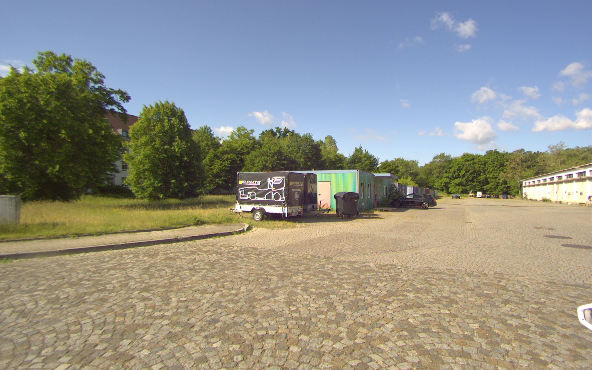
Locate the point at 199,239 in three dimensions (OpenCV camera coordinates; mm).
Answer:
(-3100, 1572, 9583)

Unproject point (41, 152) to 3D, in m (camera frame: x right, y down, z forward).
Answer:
(-19.58, -2.54, 23.12)

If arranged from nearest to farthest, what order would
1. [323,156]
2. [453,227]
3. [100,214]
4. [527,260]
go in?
[527,260] < [100,214] < [453,227] < [323,156]

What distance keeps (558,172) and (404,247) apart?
65.0m

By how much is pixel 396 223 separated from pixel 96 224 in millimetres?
11679

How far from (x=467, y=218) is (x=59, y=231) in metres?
19.5

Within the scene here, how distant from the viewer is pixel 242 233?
35.1 ft

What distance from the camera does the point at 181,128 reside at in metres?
38.5

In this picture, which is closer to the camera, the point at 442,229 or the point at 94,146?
the point at 442,229

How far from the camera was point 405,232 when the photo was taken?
11064 mm

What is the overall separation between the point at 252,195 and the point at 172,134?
2833 cm

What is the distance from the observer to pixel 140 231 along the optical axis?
10098 millimetres

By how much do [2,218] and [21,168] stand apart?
19.3m

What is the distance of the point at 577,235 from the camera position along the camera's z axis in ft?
34.8

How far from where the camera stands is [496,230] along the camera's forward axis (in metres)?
12.2

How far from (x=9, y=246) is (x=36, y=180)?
66.0ft

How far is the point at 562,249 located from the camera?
8194 mm

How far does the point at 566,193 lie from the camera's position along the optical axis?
52020 millimetres

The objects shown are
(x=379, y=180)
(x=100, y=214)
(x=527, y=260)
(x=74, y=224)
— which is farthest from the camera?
(x=379, y=180)

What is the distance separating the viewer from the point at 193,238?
9841 mm

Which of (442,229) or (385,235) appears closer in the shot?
(385,235)

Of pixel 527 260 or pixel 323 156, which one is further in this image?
pixel 323 156

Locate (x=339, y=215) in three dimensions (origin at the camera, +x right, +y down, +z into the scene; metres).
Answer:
(2.29, 1.50, 17.02)
